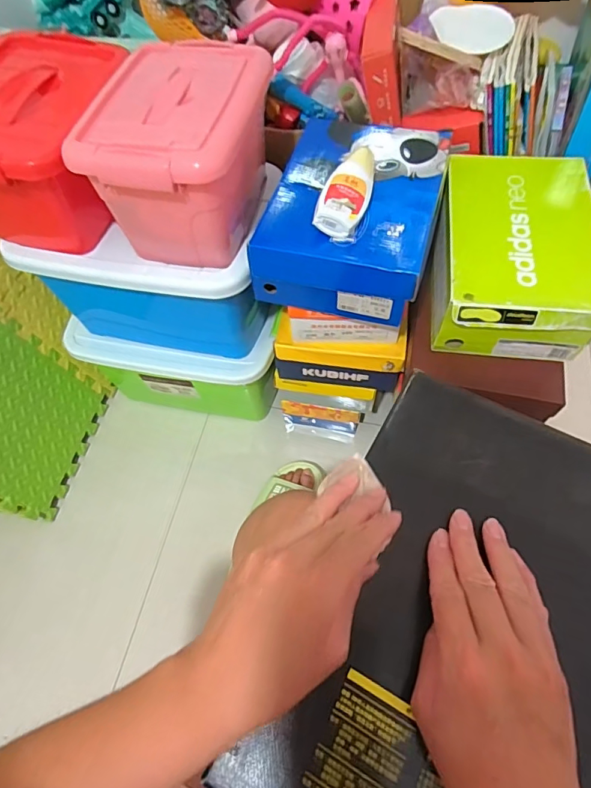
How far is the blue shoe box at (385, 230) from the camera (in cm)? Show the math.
Edges: (368, 126), (332, 315)
Physical size ≈ 26.0 cm
Apparent size = √((368 - 332)² + (315 - 126)²) = 192 px
Focal length ≈ 460 px
Depth = focal length × physical size / apparent size = 460 × 26.0 / 192 = 62.3 cm
